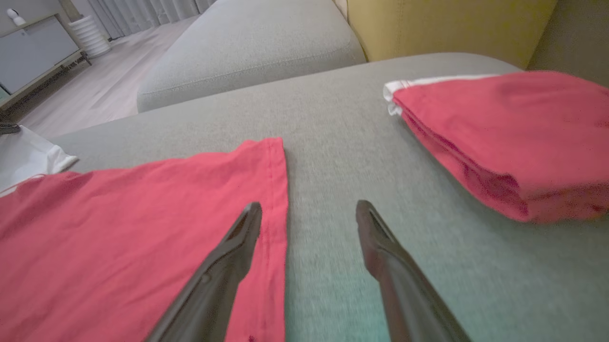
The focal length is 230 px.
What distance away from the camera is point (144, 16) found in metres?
2.953

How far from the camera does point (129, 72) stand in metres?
1.826

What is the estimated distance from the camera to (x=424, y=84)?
0.642 feet

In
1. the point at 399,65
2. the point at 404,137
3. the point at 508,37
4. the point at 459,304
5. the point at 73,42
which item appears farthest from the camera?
the point at 73,42

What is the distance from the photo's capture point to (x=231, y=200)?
179 millimetres

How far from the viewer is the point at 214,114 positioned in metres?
0.286

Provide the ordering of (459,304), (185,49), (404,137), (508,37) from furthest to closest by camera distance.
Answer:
(185,49) → (508,37) → (404,137) → (459,304)

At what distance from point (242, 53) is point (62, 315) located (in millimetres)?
529

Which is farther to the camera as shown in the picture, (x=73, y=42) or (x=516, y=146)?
(x=73, y=42)

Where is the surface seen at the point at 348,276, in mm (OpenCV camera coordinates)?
(26, 51, 136)

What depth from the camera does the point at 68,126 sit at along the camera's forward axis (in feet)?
4.430

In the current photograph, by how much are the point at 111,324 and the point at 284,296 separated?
102mm

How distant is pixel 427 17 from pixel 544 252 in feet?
1.357

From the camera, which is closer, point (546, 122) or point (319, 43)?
point (546, 122)

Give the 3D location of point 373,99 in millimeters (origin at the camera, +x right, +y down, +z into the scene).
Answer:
(74, -97, 250)

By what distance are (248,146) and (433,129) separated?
144 mm

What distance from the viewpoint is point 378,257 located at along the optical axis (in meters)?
0.078

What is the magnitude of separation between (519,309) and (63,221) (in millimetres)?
329

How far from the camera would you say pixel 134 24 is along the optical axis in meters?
3.006

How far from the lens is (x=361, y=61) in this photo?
0.513 metres

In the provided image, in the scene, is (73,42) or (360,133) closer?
(360,133)

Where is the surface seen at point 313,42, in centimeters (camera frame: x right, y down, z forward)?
(1.9, -31.4, 49.7)

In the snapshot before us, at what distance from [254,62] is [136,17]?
3.794 meters
